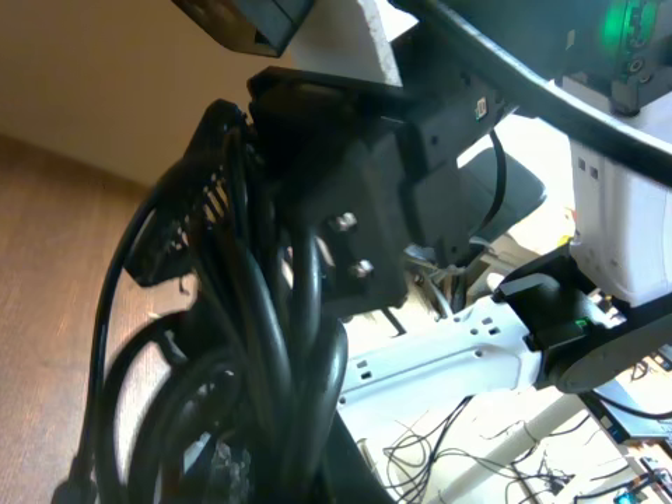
Q1. Give me the range from the camera to pixel x=200, y=63. Report lengths in inches. Round it.
A1. 27

Q2. Does pixel x=144, y=104 lie beyond 61 in of the camera? (Y/N)
A2. N

Q3. pixel x=430, y=189 or pixel x=364, y=403 nearer to camera
A3. pixel x=430, y=189

Q4. Which object has the greater depth, pixel x=165, y=108 or pixel x=465, y=462?
A4. pixel x=465, y=462

